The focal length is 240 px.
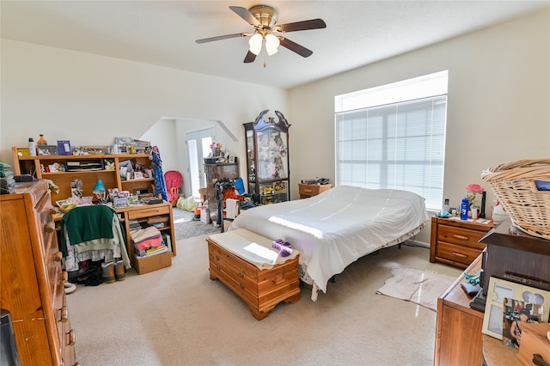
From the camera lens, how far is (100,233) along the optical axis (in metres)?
2.71

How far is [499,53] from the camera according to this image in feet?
9.10

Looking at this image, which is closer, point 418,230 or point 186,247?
point 418,230

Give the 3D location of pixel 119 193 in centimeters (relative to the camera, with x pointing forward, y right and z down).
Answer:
(327, -210, 14)

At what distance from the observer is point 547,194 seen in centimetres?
70

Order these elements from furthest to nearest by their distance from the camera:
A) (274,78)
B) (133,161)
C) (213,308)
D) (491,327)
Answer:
1. (274,78)
2. (133,161)
3. (213,308)
4. (491,327)

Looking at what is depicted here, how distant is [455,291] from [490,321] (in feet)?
0.71

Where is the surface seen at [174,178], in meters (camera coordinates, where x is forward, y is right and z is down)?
(6.92, -2.88, -0.13)

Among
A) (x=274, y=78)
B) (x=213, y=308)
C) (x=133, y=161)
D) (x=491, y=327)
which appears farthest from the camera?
(x=274, y=78)

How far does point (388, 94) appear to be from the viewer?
3869 mm

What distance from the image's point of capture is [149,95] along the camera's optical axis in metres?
3.63

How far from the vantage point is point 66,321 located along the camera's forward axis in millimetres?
1242

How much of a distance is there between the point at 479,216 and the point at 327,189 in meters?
2.19

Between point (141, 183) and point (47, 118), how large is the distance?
1310 millimetres

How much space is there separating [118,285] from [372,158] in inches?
158

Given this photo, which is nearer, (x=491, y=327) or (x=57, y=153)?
(x=491, y=327)

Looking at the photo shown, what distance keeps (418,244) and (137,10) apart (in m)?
4.45

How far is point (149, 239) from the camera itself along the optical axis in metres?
3.09

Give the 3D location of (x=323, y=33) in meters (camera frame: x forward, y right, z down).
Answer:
(2.77, 0.55, -1.70)

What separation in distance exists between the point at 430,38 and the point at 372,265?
9.61 ft

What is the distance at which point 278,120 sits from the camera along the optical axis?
4.76m

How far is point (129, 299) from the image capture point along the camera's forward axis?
2.47 meters

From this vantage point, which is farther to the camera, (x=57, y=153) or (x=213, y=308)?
(x=57, y=153)
